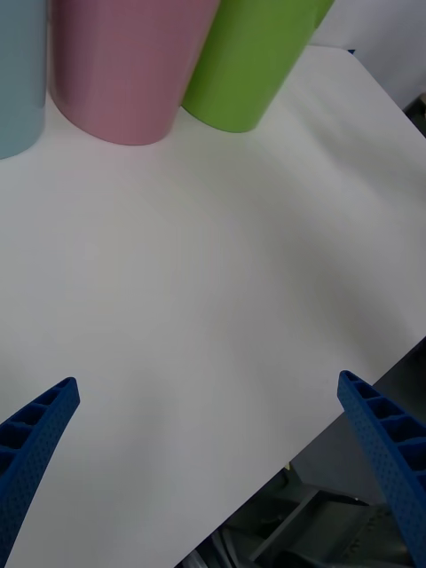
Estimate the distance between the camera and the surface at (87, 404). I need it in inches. About 10.7 inches from the camera.
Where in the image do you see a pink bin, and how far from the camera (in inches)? (123, 62), 12.5 inches
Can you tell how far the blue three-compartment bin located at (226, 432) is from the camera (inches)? This photo doesn't show any blue three-compartment bin.
